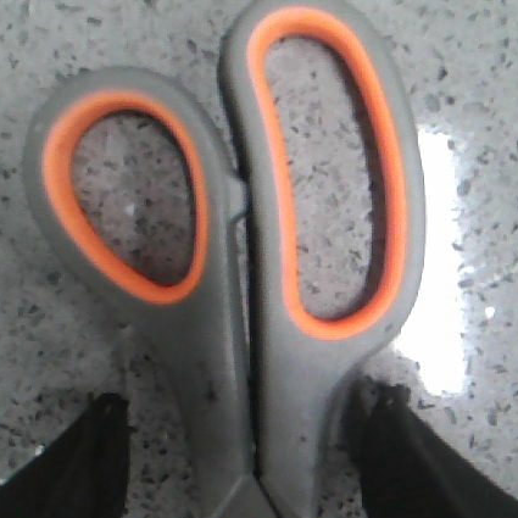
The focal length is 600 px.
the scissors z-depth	12.4 centimetres
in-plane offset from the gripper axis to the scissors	0.2 centimetres to the right / 1.1 centimetres down
